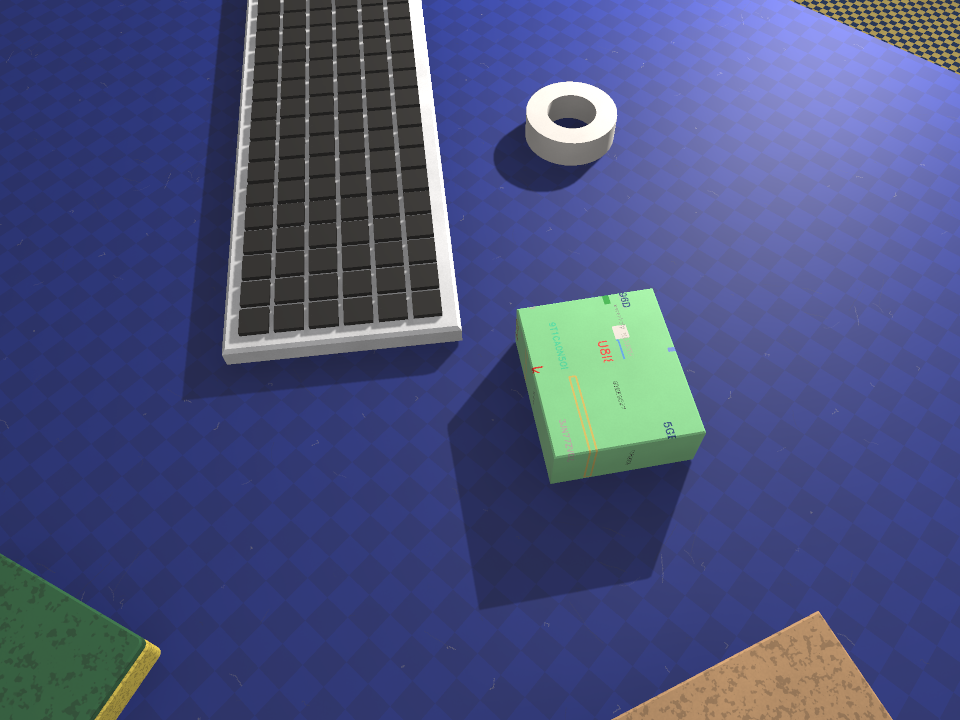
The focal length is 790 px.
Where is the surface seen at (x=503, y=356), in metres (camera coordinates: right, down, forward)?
(0.013, -0.002, 0.434)

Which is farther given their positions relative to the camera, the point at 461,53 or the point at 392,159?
the point at 461,53

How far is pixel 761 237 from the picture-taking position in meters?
0.477

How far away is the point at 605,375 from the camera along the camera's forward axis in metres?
0.391

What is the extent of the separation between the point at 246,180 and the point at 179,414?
159 mm

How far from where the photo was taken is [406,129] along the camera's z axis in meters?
0.507

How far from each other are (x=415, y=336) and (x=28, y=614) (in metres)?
0.221

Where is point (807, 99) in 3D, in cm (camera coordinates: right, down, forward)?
(22.6, -18.0, 54.2)

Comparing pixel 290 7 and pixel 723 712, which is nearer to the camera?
pixel 723 712

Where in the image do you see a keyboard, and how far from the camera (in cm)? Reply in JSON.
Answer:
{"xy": [337, 186], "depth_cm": 48.5}

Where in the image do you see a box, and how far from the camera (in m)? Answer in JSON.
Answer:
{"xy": [606, 386], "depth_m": 0.387}

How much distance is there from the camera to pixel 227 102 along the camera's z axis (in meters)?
0.549

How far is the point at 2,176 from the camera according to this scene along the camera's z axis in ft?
1.685

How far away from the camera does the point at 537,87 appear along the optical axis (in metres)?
0.552

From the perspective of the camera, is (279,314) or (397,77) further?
(397,77)

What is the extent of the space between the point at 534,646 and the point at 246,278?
252 mm

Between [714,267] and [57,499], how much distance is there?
14.91 inches

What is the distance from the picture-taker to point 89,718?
31.7cm

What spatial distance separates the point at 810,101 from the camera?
541 millimetres
